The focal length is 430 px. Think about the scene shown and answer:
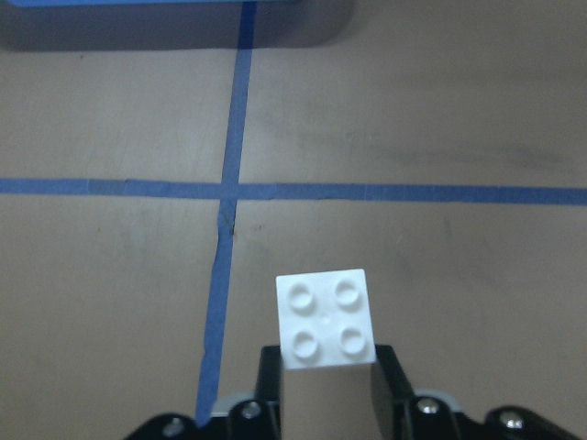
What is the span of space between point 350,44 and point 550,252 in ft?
0.548

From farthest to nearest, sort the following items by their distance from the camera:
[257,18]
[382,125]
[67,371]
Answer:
[257,18] > [382,125] > [67,371]

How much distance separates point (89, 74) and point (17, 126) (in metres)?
0.055

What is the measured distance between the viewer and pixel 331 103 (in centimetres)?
25.6

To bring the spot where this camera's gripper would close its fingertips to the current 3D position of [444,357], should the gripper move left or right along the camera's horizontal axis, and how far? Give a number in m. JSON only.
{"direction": "right", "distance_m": 0.060}

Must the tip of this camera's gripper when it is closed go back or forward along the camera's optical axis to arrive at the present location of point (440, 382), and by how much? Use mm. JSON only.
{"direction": "forward", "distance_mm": 42}

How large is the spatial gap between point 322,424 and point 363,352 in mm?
78

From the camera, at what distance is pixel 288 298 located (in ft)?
0.476

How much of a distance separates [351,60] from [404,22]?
44mm

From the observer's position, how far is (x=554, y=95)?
0.246 metres

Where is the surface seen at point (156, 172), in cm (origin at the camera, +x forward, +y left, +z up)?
(25.0, 8.1, 2.8)

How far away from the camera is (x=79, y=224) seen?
24.3 centimetres

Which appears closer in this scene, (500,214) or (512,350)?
(512,350)

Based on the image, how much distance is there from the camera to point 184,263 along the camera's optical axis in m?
0.230

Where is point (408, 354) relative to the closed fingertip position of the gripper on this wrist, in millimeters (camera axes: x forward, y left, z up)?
(47, -43, -8)

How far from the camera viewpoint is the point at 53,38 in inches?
11.31

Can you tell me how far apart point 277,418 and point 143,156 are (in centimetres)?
19.0

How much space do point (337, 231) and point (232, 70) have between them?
4.89 inches

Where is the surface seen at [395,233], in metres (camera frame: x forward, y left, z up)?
(0.227, -0.053, -0.007)

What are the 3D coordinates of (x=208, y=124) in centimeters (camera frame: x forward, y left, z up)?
(25.7, 5.2, 5.8)

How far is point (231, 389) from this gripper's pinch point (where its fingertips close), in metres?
0.069

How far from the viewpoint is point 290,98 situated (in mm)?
259

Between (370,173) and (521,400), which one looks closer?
(521,400)

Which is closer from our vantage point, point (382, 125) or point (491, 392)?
point (491, 392)

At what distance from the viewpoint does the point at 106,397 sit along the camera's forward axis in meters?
0.211

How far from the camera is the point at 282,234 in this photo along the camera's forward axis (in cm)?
23.2

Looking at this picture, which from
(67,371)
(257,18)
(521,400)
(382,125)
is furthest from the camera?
(257,18)
